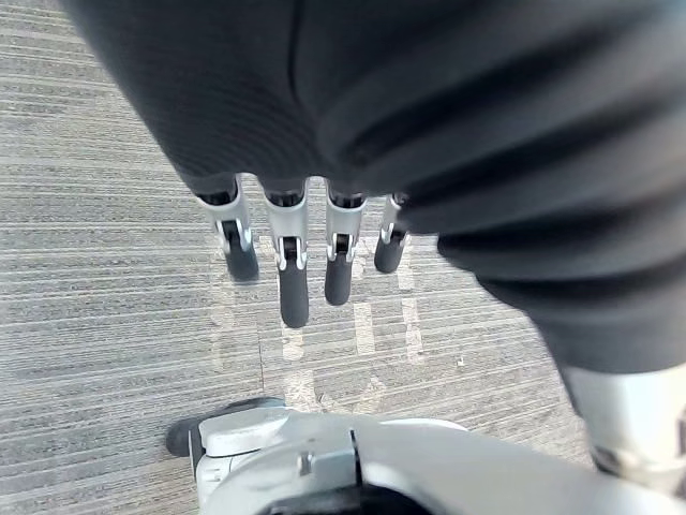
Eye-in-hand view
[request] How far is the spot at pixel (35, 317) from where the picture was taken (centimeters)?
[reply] The camera is 48.3cm from the spot at pixel (35, 317).
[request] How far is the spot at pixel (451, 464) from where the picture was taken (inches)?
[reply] 3.4in from the camera.
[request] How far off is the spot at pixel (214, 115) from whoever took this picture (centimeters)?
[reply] About 6.8cm from the camera.
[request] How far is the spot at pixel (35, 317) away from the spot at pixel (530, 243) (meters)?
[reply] About 0.663m, straight-line.
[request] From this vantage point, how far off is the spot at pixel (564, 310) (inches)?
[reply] Somewhere near 2.7in.
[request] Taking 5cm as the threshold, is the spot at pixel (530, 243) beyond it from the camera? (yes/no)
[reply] yes
